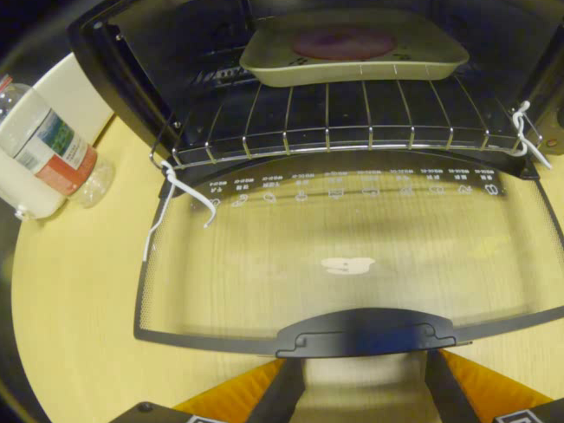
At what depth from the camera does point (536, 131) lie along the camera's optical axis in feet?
0.408

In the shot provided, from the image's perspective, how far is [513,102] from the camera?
5.21 inches

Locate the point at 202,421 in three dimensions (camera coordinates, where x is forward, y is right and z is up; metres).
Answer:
(0.067, -0.035, -0.079)

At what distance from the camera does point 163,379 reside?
0.533 feet

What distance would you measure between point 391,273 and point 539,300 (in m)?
0.113

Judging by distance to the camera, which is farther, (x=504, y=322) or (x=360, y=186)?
(x=360, y=186)

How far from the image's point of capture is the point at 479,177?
0.171 metres

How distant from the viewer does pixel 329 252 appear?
17.4cm

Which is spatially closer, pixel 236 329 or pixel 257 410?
pixel 257 410

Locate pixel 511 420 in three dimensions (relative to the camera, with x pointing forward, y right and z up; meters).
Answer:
(0.037, 0.064, -0.074)

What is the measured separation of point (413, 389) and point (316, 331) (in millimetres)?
80

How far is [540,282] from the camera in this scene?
0.123 meters

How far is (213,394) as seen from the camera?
0.094 meters

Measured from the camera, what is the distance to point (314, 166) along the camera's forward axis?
20.7 centimetres

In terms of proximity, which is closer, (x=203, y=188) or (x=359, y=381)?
(x=359, y=381)

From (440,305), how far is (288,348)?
97 millimetres

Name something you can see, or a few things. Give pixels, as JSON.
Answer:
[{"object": "white appliance", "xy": [19, 178]}, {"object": "pale tray", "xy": [356, 60]}]

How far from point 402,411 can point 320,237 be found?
14.1cm
